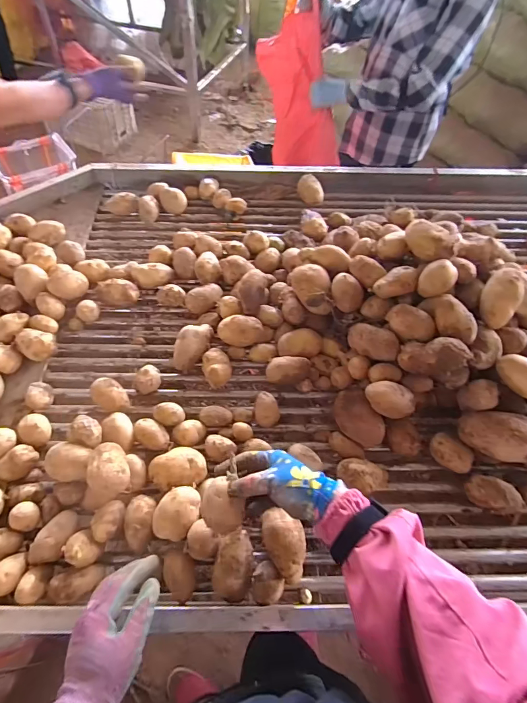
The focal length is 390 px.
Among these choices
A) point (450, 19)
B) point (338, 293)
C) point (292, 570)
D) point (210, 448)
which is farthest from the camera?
point (450, 19)

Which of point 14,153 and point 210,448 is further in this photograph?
point 14,153

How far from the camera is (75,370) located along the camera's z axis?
756 millimetres

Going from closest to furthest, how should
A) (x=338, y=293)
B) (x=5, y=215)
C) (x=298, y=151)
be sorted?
(x=338, y=293) → (x=5, y=215) → (x=298, y=151)

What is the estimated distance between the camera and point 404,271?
0.697m

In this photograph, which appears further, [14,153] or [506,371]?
[14,153]

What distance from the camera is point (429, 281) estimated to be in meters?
0.687

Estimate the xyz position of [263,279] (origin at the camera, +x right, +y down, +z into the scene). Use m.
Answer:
(-0.001, -0.148, 0.779)

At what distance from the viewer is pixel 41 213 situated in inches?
37.69

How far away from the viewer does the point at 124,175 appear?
3.340 ft

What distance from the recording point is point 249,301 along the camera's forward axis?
76.6 centimetres

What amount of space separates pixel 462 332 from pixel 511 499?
0.272m

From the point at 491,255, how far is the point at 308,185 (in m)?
0.504

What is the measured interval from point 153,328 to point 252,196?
50.9 cm

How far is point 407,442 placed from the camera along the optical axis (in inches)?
26.51

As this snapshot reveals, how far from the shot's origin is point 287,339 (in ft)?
2.480

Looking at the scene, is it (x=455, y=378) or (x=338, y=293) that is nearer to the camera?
(x=455, y=378)

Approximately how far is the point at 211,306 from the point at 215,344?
8.7 cm

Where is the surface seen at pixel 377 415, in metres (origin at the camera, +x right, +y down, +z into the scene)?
(0.188, 0.104, 0.663)

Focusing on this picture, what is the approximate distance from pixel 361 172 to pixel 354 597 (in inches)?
40.30

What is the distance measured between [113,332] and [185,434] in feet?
0.959

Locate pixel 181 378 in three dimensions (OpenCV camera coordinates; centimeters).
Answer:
(-15.8, 4.9, 73.7)

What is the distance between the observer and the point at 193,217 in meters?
1.022
